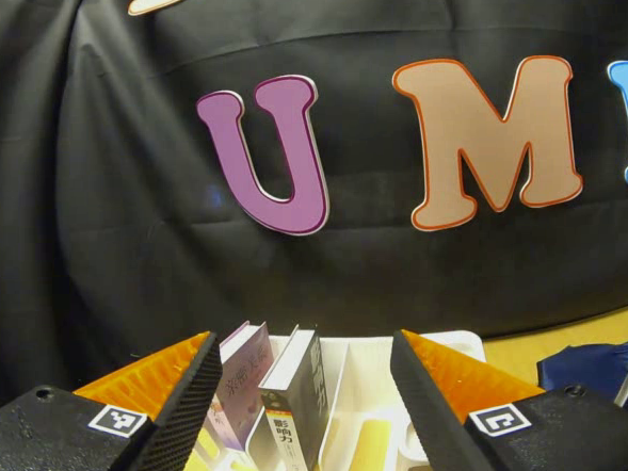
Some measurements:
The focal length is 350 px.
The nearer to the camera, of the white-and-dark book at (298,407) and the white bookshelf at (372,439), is the white-and-dark book.
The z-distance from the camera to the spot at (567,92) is 44 centimetres.
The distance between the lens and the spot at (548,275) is 56 centimetres.
